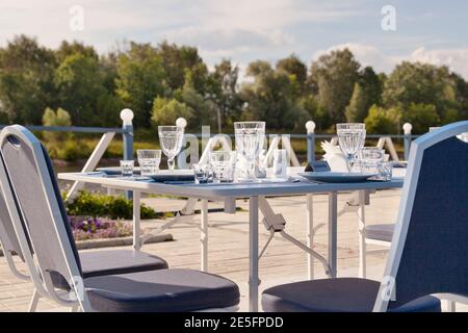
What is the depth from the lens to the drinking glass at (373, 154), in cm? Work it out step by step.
Edge pixels: (360, 153), (384, 154)
Actual size across the view ≈ 7.6 cm
Size in the image = √((384 − 360)² + (154 − 153)²) = 24 px
Focal length ≈ 700 px
Distance from the camera = focal length × actual size / size in the image = 700 × 7.6 / 24 = 221.7 cm
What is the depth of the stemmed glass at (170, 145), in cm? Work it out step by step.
Edge pixels: (170, 125), (170, 170)
Actual size across the view ≈ 15.8 cm
Size in the image = 170 − 125 = 45 px
Distance from the camera = focal length × actual size / size in the image = 700 × 15.8 / 45 = 245.8 cm
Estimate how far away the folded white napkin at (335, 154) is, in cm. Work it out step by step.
Edge pixels: (326, 140), (334, 171)
Actual size across the view ≈ 11.3 cm
Size in the image = √((334 − 326)² + (171 − 140)²) = 32 px
Distance from the camera = focal length × actual size / size in the image = 700 × 11.3 / 32 = 247.2 cm
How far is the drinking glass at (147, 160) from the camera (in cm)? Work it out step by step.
Edge pixels: (145, 149), (145, 175)
Actual size across the view ≈ 9.2 cm
Size in the image = 175 − 149 = 26 px
Distance from the camera = focal length × actual size / size in the image = 700 × 9.2 / 26 = 247.7 cm
